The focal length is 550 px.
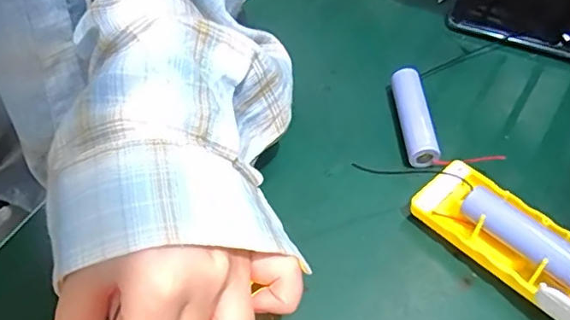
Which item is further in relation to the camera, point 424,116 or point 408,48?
point 408,48

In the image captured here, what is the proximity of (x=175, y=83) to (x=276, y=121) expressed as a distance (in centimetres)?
7.0

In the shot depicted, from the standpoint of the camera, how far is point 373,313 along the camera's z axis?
10.70 inches

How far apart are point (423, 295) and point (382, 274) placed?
0.024 m

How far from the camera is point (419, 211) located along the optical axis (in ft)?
0.956

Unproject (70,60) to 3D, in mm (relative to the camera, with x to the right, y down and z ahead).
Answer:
(-110, -50, 287)

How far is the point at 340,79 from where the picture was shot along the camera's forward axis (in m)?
0.374

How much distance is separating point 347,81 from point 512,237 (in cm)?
15.5

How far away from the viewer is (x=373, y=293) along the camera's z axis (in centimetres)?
27.8

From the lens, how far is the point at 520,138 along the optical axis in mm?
338

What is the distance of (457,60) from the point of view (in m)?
0.384

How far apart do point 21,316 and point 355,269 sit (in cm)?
24.2

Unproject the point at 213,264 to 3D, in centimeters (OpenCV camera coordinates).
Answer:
(-2.7, 4.0, 20.4)

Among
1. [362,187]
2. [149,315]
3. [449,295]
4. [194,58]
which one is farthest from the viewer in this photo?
[362,187]

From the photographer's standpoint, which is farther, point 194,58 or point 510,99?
point 510,99

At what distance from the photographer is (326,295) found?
0.277m

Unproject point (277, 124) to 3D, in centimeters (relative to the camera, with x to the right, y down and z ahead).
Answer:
(-0.4, -1.8, 29.1)

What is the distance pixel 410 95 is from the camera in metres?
0.343

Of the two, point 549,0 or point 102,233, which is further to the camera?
point 549,0

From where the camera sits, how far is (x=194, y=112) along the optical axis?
23.4cm

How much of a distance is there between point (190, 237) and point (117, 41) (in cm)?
10.2

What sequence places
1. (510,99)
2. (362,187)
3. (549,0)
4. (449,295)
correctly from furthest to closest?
(549,0), (510,99), (362,187), (449,295)

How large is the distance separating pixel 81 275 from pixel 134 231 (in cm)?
3.8
